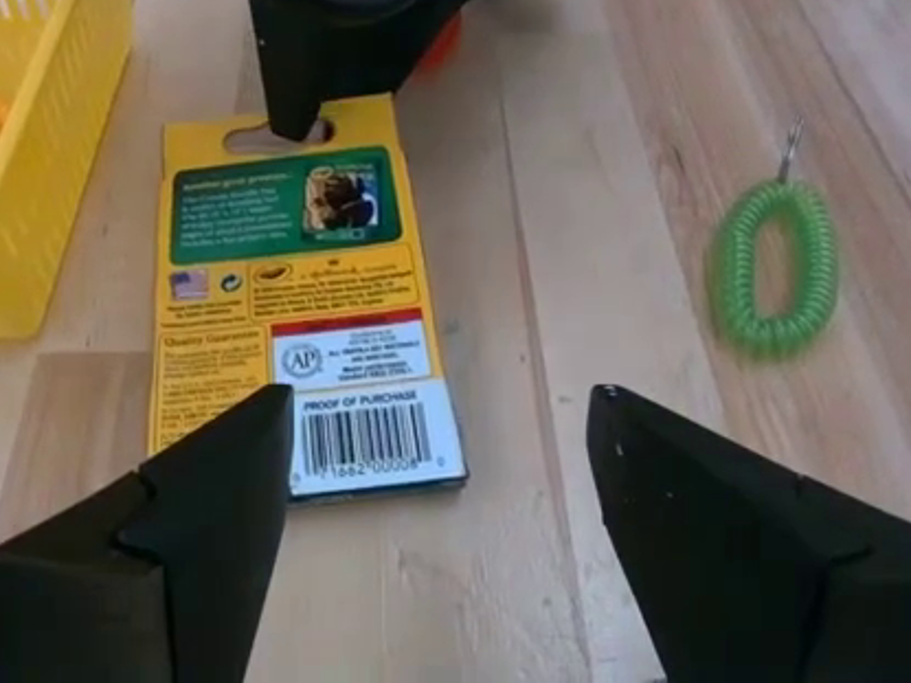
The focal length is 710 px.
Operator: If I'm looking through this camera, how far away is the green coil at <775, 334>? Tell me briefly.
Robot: The green coil at <775, 334> lies at roughly 7.4 inches from the camera.
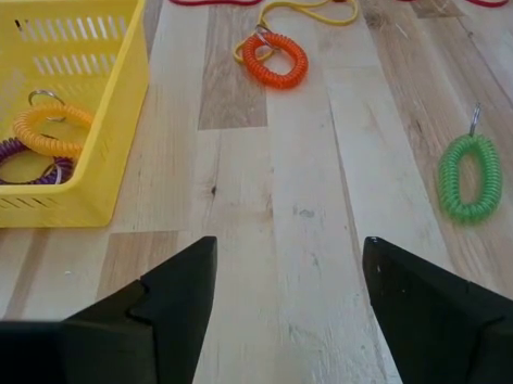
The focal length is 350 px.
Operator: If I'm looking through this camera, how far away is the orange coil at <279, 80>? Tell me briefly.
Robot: The orange coil at <279, 80> lies at roughly 9.8 inches from the camera.
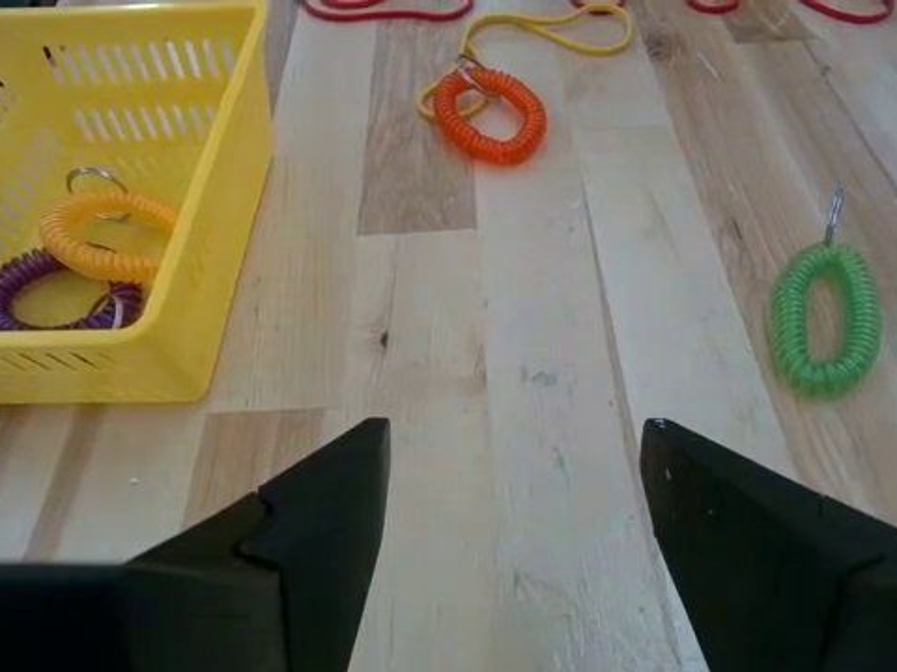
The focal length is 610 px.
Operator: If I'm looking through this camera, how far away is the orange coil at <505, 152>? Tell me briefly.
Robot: The orange coil at <505, 152> lies at roughly 9.8 inches from the camera.
